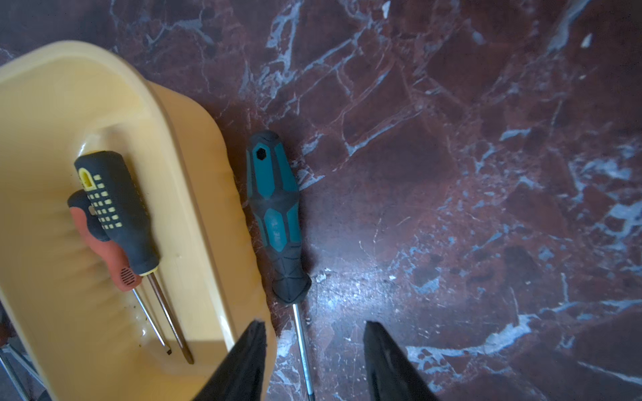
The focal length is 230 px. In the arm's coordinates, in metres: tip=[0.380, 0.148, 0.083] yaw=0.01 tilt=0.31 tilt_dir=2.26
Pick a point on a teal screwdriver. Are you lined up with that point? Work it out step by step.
Teal screwdriver: at (275, 215)
Going straight down, the gripper lands at: (335, 251)
Offset right in the picture ≈ -0.035 m
Offset up in the picture ≈ 0.031 m
Picture right, in the arm's axes = (cos(yaw), sin(yaw)) = (cos(0.01), sin(0.01)) = (1.000, 0.010)
Picture up, in the arm's axes = (-sin(yaw), cos(yaw)) = (-0.010, 1.000)
Move = offset right × picture right + offset up × picture up = -0.035 × (1.000, 0.010) + 0.031 × (-0.010, 1.000) = (-0.035, 0.031) m
Target = tip + move = (0.380, 0.148) + (-0.035, 0.031) = (0.345, 0.179) m
Length of the move = √((-0.035)² + 0.031²) = 0.047 m
Lined up (within 0.02 m)? 0.047 ≥ 0.02, so no
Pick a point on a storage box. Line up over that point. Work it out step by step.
Storage box: at (194, 156)
Going straight down, the gripper lands at: (335, 251)
Offset right in the picture ≈ -0.071 m
Offset up in the picture ≈ 0.065 m
Picture right, in the arm's axes = (cos(yaw), sin(yaw)) = (cos(0.01), sin(0.01)) = (1.000, 0.010)
Picture up, in the arm's axes = (-sin(yaw), cos(yaw)) = (-0.010, 1.000)
Move = offset right × picture right + offset up × picture up = -0.071 × (1.000, 0.010) + 0.065 × (-0.010, 1.000) = (-0.072, 0.064) m
Target = tip + move = (0.380, 0.148) + (-0.072, 0.064) = (0.308, 0.212) m
Length of the move = √((-0.072)² + 0.064²) = 0.096 m
Lined up to begin with (within 0.02 m)? 0.096 ≥ 0.02, so no
